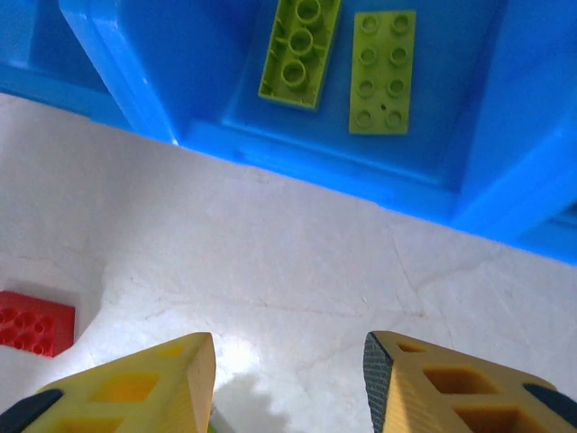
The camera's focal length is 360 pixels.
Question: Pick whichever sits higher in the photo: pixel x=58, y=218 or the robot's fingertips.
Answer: Pixel x=58, y=218.

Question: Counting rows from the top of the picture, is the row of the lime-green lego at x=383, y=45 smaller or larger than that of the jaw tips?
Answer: Smaller.

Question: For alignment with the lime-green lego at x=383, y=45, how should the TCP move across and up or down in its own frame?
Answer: Right by 5.1 centimetres, up by 7.2 centimetres.

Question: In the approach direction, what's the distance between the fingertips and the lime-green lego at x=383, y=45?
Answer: Approximately 14.1 centimetres.

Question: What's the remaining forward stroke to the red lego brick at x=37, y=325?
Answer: Approximately 11.8 centimetres.

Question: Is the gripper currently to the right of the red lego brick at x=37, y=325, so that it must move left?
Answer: Yes.

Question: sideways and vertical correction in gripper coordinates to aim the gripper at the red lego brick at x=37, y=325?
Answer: Left by 17.5 centimetres, down by 10.3 centimetres.

